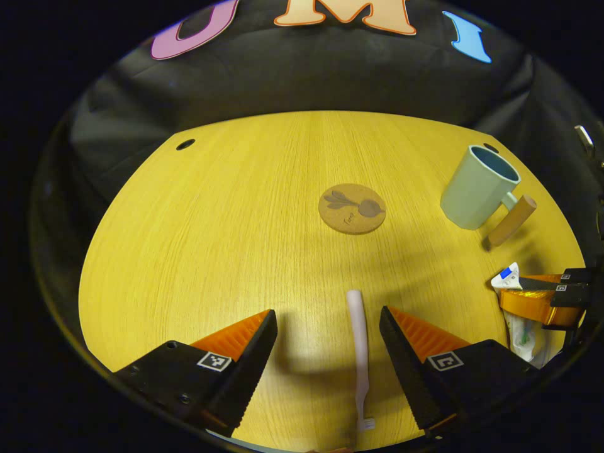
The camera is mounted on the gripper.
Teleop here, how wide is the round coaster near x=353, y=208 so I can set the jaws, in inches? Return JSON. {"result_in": 3.1}
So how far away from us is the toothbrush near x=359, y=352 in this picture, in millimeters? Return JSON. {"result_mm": 137}
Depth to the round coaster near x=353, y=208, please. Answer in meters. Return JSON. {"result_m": 0.231}
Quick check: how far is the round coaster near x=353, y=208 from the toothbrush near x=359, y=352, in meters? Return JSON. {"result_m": 0.171}
